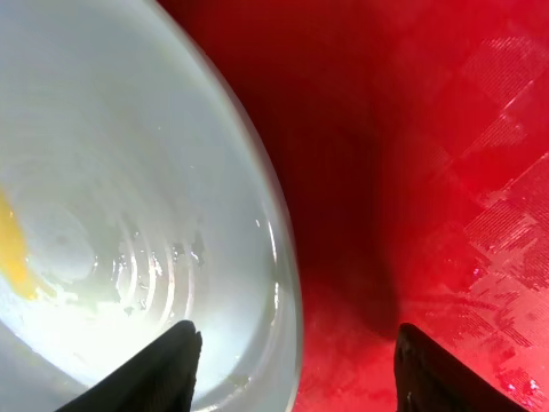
Tell me the distance between the tray at (x=480, y=172) and the plate at (x=103, y=172). -> 4.1 inches
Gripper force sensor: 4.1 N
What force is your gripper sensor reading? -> 4.1 N
What's the range from the camera to the tray at (x=480, y=172)? -> 3.1 inches
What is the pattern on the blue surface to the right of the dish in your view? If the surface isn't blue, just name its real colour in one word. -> Red
What's the camera depth reading for the plate at (x=103, y=172)? -> 4.5 inches
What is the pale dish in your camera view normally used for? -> It is normally used for holding or serving food.
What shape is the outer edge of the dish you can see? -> Curved and rounded
